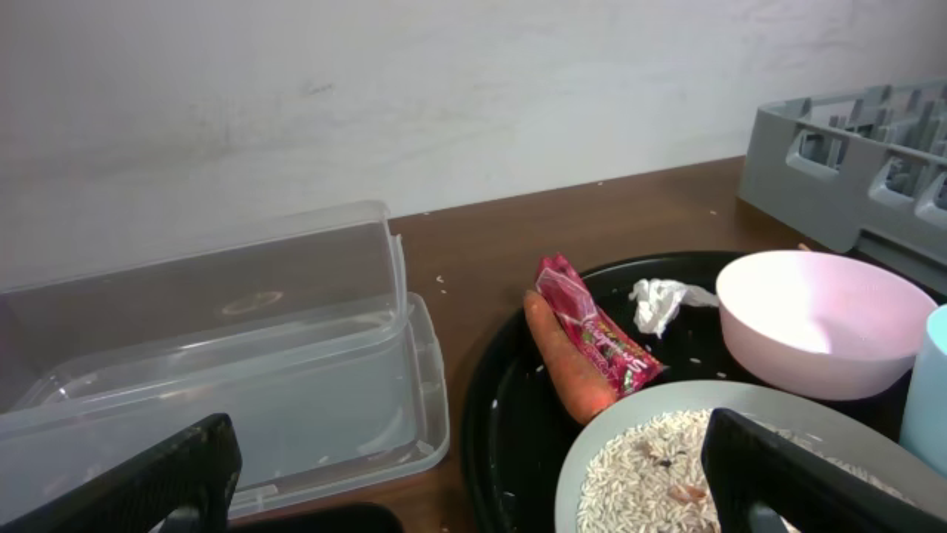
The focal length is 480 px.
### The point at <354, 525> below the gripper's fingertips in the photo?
yes

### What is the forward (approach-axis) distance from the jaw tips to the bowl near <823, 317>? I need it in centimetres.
22.5 centimetres

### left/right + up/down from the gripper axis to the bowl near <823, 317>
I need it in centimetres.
25.3 centimetres right and 11.2 centimetres down

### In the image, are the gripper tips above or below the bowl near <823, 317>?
below

